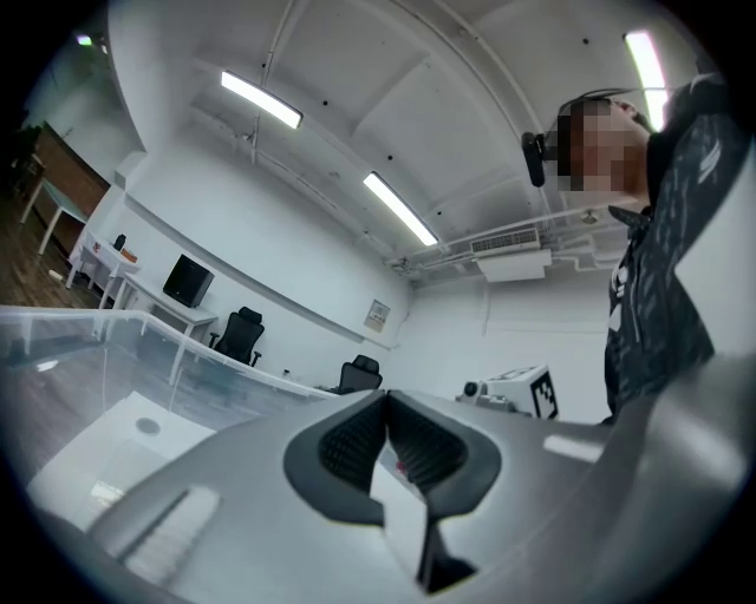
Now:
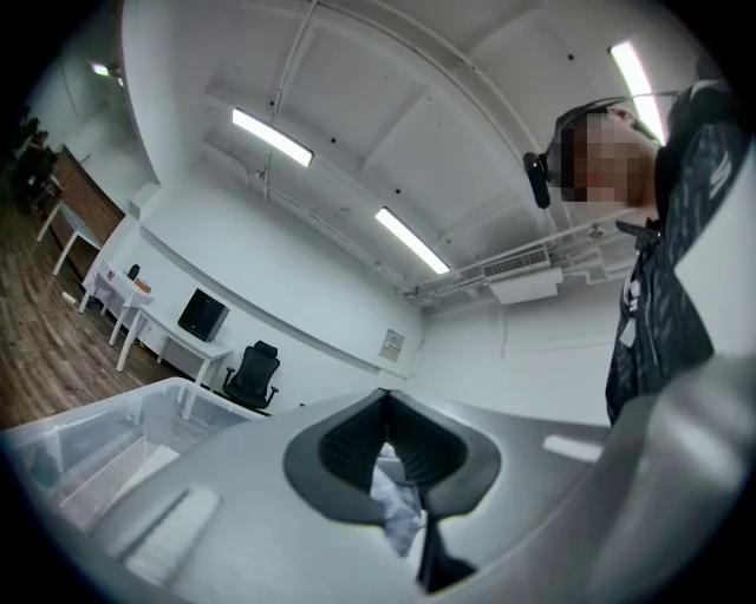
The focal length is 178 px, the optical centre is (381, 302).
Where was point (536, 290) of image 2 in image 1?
[524, 271]
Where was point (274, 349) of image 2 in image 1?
[259, 315]
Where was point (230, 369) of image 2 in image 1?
[215, 335]
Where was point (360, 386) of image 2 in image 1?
[345, 354]
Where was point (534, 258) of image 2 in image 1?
[524, 238]
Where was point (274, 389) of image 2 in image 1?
[257, 354]
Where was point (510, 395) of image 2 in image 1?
[488, 371]
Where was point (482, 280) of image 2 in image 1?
[470, 255]
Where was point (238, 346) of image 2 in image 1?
[222, 312]
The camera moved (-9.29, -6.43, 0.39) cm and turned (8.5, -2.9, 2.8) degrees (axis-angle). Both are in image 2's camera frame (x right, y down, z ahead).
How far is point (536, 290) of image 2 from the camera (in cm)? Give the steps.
In image 1: (524, 271)
Lens distortion: too large to triangulate
Estimated depth ≈ 197.4 cm
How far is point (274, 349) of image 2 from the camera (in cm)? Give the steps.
In image 1: (259, 315)
Lens distortion: too large to triangulate
Estimated depth ≈ 226.1 cm
